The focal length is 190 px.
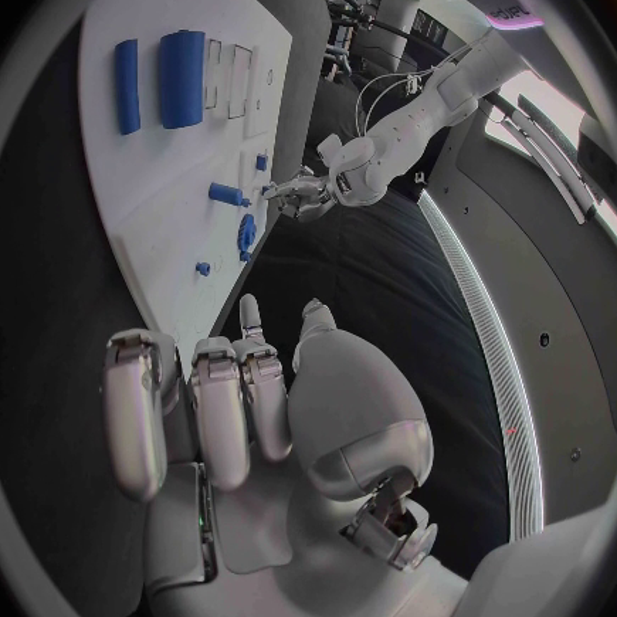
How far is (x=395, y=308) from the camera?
1093 mm

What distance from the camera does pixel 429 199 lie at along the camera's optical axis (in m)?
2.31

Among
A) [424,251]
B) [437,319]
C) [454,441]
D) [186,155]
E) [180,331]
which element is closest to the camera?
[186,155]

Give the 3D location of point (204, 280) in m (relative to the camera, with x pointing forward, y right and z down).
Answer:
(0.235, -0.139, -0.032)

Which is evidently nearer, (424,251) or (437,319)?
(437,319)

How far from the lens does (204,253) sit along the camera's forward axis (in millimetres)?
215

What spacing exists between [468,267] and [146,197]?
7.196 feet

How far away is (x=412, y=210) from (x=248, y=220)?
259.6 cm

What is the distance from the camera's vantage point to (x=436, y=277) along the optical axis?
149.1 cm

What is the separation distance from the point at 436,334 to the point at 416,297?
24.8 cm

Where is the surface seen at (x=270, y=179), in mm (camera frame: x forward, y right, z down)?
(406, -87, -241)

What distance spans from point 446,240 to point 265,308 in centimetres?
217.4

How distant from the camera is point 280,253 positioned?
1029 millimetres

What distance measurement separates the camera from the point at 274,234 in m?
1.09

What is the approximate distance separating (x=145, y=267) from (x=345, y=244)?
124.0 cm

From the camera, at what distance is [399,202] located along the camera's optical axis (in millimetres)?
2219

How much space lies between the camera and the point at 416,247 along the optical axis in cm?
164.5

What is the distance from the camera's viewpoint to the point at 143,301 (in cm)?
12.7

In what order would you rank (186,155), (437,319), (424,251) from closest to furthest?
(186,155) → (437,319) → (424,251)

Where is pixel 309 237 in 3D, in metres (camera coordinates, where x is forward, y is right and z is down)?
(1.179, 0.010, -0.357)

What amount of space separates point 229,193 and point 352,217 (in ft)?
4.86

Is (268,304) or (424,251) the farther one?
(424,251)

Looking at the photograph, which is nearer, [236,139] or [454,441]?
[236,139]
